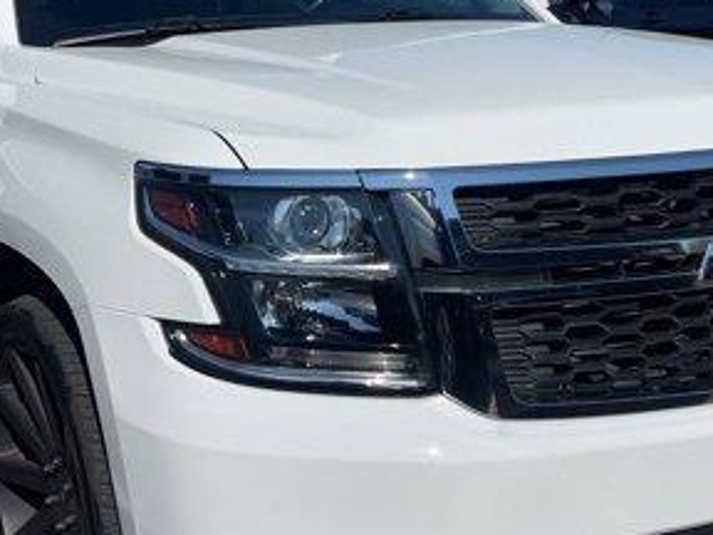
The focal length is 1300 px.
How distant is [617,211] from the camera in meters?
2.33

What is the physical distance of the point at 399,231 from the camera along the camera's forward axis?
2220mm

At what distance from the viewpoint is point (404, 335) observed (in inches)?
87.8

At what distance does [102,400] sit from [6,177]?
73 cm

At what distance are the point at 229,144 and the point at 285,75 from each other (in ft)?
1.52

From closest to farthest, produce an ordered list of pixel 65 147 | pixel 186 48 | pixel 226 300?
1. pixel 226 300
2. pixel 65 147
3. pixel 186 48

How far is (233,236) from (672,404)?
84 cm

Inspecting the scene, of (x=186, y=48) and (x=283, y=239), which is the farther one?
(x=186, y=48)

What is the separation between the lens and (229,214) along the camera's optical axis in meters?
2.26

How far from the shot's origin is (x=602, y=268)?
2.30 meters

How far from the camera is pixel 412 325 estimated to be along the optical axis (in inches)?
87.6

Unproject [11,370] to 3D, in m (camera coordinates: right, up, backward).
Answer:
(-0.77, -0.23, -2.88)

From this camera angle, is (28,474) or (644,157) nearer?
(644,157)

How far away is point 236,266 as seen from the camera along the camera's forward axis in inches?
87.5

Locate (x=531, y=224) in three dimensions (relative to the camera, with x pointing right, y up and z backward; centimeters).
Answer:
(30, 8, -227)

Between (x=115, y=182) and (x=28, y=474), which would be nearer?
(x=115, y=182)

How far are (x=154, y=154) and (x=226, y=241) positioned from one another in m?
0.24

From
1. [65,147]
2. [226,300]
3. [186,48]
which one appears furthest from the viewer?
[186,48]

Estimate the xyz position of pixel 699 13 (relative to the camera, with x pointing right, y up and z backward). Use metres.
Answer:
(2.47, 1.83, -9.42)

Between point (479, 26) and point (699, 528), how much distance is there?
1728 millimetres

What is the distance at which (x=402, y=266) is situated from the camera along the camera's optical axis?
2.21 meters

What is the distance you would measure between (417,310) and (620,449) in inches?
16.8

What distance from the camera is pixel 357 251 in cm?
223
